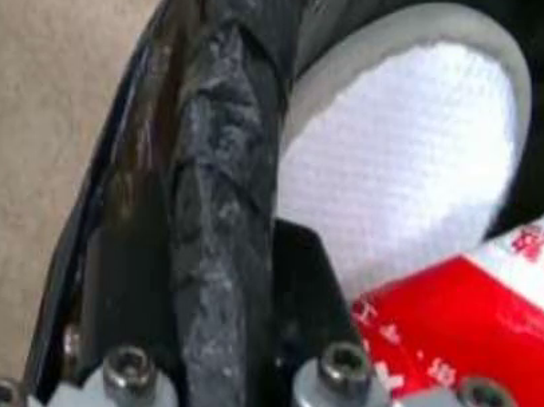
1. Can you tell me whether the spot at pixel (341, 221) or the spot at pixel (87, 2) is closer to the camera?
The spot at pixel (341, 221) is closer to the camera.
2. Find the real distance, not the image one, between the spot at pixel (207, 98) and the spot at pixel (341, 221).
My estimate is 4.0 inches.
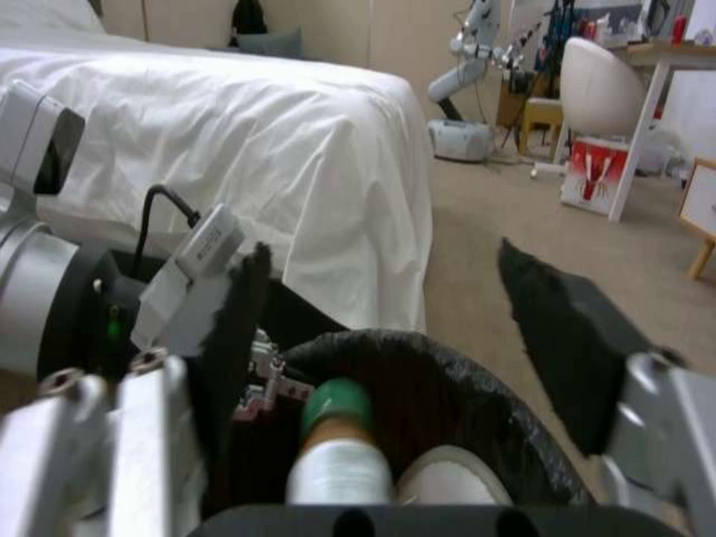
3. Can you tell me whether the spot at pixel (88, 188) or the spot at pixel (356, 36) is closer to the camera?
The spot at pixel (88, 188) is closer to the camera.
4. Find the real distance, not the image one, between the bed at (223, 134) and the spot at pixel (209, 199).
My estimate is 2.9 inches.
